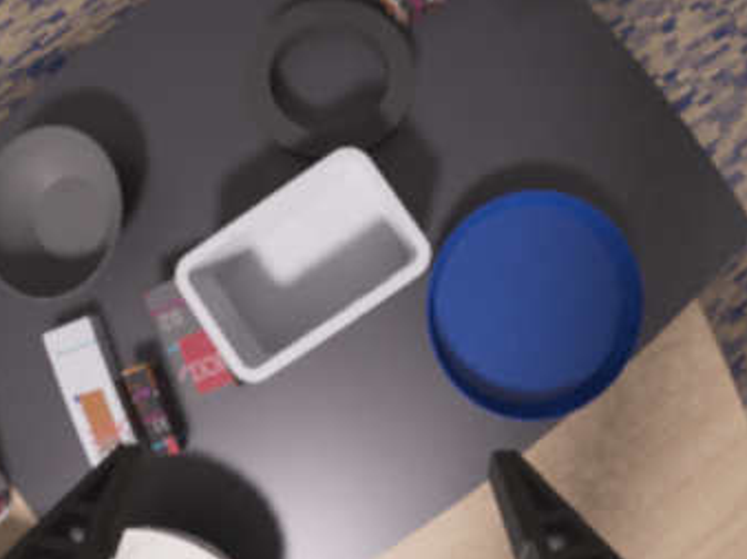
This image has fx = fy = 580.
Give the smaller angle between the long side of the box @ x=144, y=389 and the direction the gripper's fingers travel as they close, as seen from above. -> 68°.
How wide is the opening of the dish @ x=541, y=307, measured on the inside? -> 13.9 centimeters.
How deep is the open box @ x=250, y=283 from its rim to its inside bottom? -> 6.0 centimeters.
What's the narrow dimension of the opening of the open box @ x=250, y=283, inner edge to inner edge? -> 6.6 centimeters.
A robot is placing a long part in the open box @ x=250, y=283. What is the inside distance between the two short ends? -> 11.1 centimeters.
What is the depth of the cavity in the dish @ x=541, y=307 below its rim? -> 2.0 centimeters.
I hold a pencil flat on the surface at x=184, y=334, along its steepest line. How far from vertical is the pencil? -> 90°.
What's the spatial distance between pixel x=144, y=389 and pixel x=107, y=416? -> 3.7 centimeters.
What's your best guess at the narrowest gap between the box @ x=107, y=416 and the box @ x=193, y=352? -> 4.9 centimeters.
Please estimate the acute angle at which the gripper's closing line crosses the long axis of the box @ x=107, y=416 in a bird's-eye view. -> 67°.
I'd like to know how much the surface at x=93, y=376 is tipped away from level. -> 1°.
